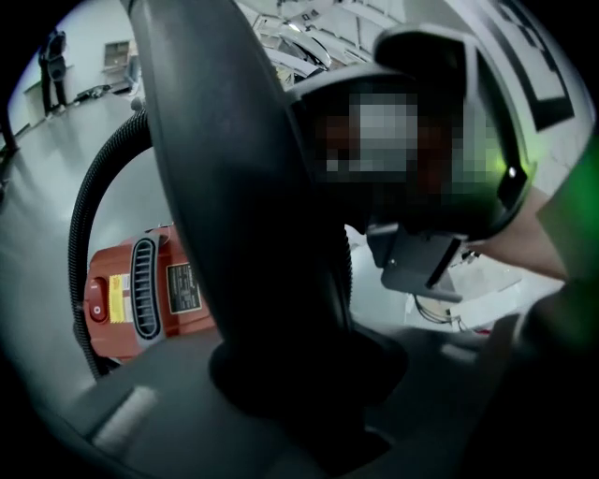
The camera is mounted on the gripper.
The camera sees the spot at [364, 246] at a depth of 113 cm.
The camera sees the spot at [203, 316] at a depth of 13 cm.
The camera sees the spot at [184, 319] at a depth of 12 cm.
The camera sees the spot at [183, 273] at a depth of 14 cm.
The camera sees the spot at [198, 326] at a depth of 13 cm.
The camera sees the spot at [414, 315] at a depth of 107 cm.
